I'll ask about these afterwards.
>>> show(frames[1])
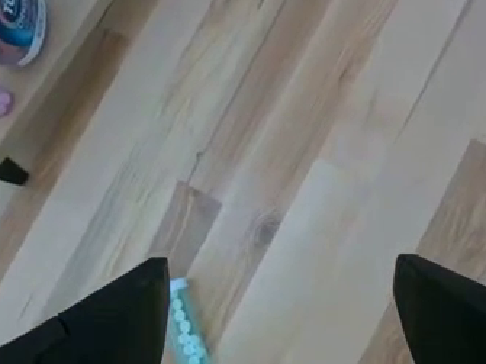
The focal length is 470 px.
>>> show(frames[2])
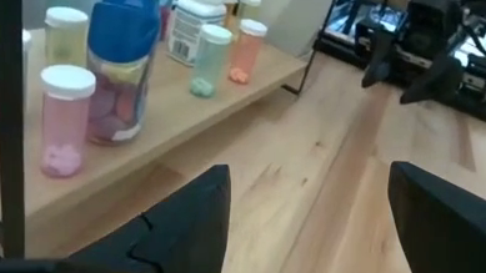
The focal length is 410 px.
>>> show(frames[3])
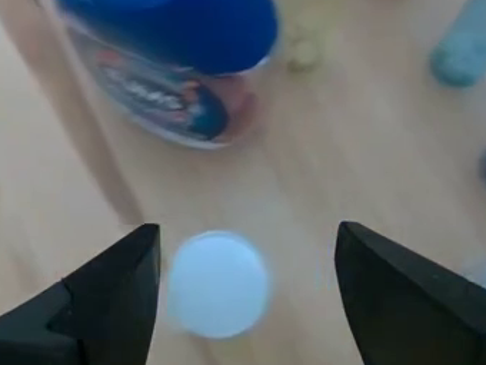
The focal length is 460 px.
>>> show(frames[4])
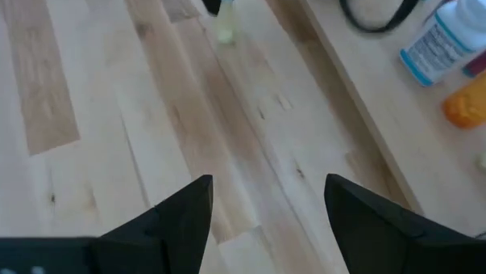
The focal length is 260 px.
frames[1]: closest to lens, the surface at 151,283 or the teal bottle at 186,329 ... The surface at 151,283.
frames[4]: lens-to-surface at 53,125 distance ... 26.4cm.
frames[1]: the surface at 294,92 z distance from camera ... 35.0cm.
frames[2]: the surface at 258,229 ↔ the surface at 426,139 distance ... 33.2cm.
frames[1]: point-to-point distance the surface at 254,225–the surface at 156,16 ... 19.1cm.
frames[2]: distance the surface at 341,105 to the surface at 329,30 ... 29.6cm.
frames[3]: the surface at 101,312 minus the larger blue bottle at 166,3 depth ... -4.2cm.
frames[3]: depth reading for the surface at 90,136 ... 24.2cm.
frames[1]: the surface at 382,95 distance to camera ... 33.6cm.
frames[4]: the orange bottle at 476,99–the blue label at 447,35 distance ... 6.4cm.
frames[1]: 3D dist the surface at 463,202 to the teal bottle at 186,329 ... 20.4cm.
